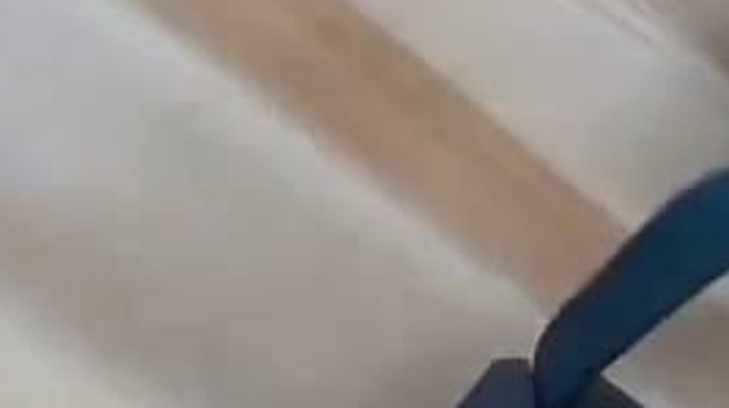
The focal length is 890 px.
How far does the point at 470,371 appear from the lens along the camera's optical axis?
13.3cm

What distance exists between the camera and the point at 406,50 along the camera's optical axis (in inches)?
5.05

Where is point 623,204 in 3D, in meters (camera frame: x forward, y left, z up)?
(0.133, -0.040, 0.000)

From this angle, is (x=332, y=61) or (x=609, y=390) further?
(x=332, y=61)

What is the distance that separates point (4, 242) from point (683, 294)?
97mm

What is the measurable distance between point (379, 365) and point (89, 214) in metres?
0.05

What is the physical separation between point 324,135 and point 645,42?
5.0 centimetres

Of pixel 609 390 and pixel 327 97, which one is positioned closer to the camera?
pixel 609 390

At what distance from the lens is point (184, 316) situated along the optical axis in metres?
0.13

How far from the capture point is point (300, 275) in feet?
0.43

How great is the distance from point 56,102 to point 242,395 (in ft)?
0.16

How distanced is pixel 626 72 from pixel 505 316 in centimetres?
4.1

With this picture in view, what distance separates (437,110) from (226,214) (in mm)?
33

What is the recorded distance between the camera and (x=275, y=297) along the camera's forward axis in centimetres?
13.0

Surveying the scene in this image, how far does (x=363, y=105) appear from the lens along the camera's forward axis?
0.421 feet

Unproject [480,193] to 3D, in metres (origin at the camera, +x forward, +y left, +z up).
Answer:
(0.131, -0.017, 0.002)

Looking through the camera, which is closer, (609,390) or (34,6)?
(609,390)

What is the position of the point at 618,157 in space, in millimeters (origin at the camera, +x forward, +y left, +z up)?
(132, -39, 7)

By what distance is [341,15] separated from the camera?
0.13 meters

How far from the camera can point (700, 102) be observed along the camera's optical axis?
0.435 ft

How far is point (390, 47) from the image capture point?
12.8 cm
